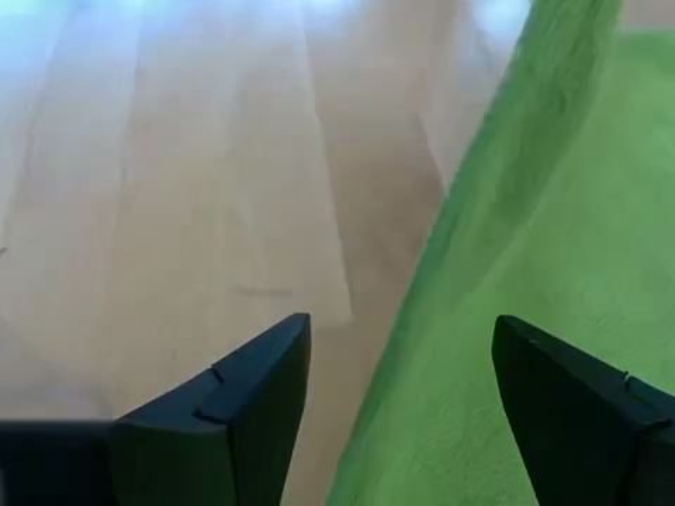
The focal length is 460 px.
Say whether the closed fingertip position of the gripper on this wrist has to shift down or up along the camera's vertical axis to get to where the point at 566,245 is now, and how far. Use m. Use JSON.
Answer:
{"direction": "up", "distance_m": 0.023}

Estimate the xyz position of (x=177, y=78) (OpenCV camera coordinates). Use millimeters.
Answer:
(-85, -94, 248)

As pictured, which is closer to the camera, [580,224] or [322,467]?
[322,467]

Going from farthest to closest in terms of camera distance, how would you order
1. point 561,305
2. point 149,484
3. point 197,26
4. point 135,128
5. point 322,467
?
1. point 197,26
2. point 135,128
3. point 561,305
4. point 322,467
5. point 149,484

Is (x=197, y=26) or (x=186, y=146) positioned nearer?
(x=186, y=146)

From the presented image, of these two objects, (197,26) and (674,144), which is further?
(197,26)

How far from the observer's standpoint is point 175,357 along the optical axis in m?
0.169

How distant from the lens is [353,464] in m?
0.145

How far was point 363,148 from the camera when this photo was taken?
21.3cm

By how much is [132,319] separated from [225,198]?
63mm

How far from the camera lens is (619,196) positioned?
0.189 meters

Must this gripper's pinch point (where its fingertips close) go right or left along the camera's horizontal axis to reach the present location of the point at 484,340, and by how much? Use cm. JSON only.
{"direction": "right", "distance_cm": 3.7}

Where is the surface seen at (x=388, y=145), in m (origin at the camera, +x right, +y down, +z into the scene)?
(0.024, -0.050, 0.213)

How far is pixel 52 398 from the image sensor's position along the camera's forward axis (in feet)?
0.540

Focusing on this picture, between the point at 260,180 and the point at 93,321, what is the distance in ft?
0.289

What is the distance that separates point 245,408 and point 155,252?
147 millimetres

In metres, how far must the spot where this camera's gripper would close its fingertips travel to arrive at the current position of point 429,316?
0.063

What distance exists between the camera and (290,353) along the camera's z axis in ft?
0.268

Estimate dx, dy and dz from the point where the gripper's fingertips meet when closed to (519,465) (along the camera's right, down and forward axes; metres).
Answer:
(0.042, 0.048, 0.032)

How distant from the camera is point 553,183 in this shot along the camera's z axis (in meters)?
0.195

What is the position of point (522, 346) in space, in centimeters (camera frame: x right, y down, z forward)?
(3.7, 1.9, 8.8)

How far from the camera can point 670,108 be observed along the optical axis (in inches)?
8.32

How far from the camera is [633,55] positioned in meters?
0.232

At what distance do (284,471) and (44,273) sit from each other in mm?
157

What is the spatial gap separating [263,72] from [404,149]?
92mm

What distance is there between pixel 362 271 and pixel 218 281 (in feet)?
0.187

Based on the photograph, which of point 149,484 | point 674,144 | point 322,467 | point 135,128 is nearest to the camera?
point 149,484
